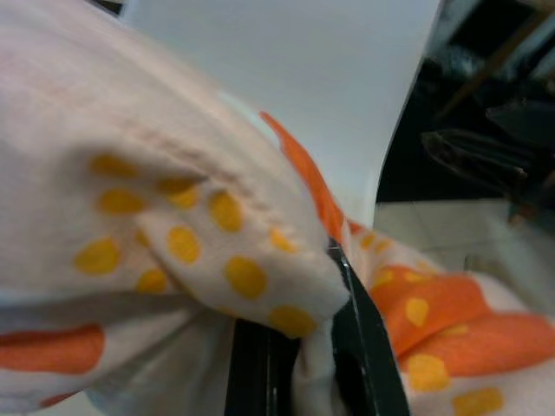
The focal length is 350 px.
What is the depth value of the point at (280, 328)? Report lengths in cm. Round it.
roughly 6 centimeters
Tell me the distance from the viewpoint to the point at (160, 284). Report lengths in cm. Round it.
roughly 7 centimeters
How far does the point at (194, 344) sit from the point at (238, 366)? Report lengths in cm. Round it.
roughly 2 centimeters
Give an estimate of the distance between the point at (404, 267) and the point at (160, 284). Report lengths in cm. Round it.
roughly 8 centimeters
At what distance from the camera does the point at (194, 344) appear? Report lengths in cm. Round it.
roughly 8 centimeters
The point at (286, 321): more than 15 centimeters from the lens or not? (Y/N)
N
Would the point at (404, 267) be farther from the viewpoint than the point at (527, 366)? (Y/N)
Y
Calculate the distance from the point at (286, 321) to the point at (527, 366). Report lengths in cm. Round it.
roughly 7 centimeters
